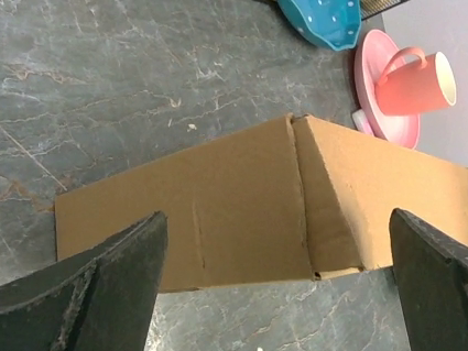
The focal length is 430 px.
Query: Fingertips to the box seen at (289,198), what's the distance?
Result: 1.3 centimeters.
